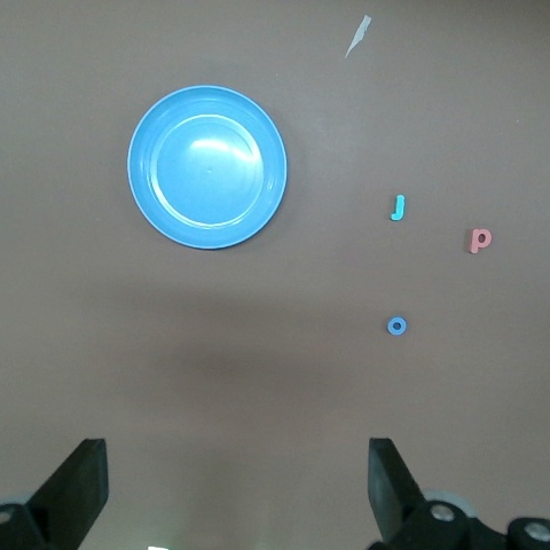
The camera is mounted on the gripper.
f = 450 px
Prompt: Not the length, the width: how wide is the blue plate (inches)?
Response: 7.7 inches

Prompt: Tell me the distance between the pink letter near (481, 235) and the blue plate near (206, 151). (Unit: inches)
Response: 14.8 inches

